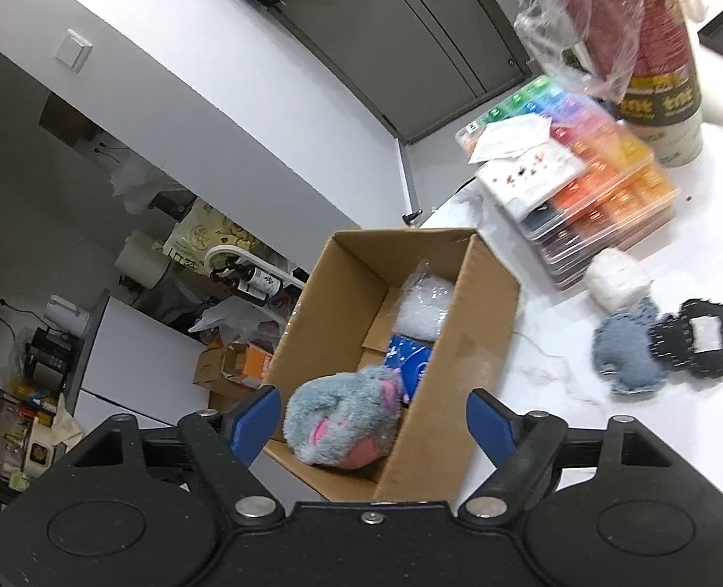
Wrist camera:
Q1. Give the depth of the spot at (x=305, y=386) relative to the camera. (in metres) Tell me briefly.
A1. The spot at (x=305, y=386) sits about 0.312 meters away.

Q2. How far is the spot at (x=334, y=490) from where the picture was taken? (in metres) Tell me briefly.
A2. I'd say 0.241 meters.

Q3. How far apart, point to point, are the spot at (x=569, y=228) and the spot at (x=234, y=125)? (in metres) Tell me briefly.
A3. Looks like 0.800 meters.

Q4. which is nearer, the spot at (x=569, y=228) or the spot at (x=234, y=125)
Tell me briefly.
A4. The spot at (x=569, y=228), by the look of it.

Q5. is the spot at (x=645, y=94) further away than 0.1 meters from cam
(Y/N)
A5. Y.

